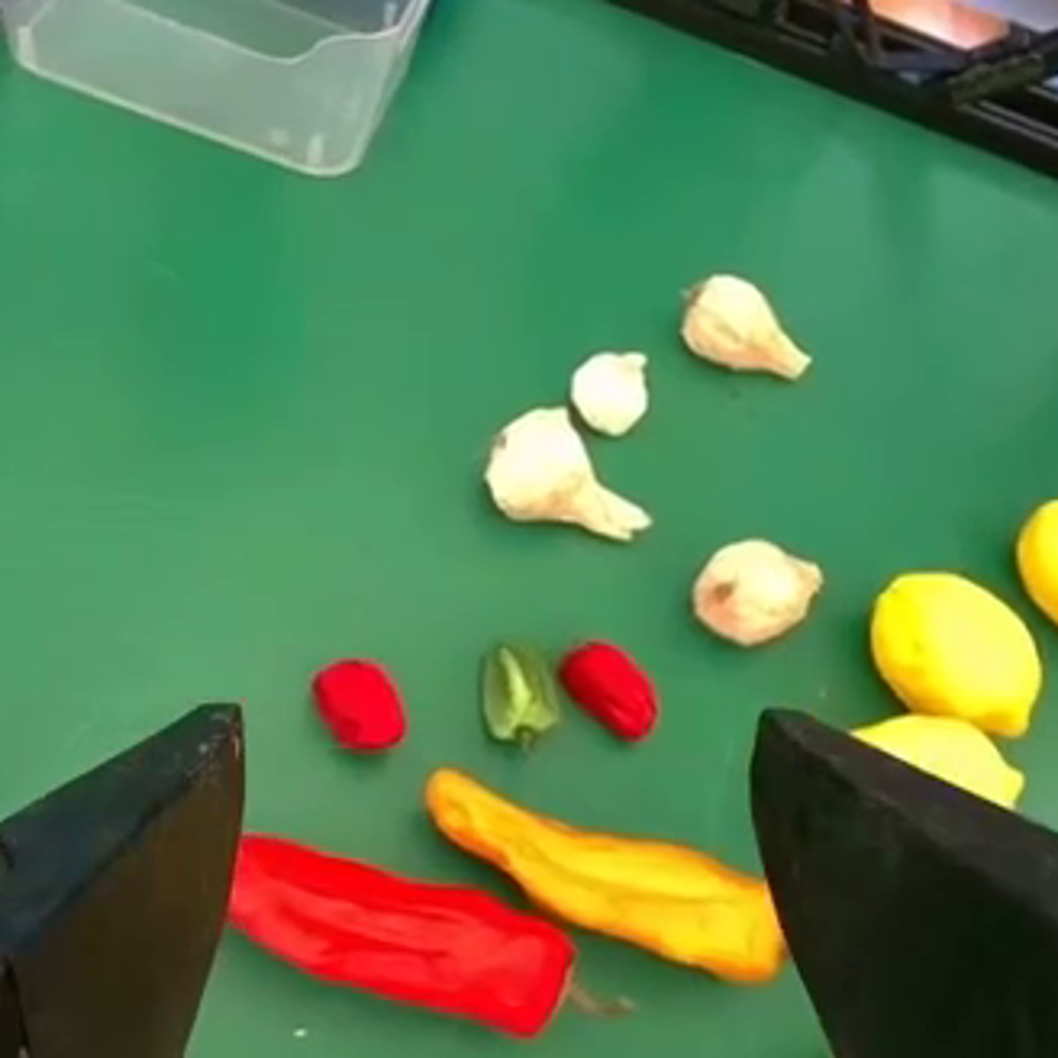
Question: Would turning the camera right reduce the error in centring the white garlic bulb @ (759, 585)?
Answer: yes

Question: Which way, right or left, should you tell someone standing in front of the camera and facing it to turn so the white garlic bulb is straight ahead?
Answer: left

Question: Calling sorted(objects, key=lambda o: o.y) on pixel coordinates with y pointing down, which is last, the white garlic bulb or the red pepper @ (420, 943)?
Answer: the red pepper

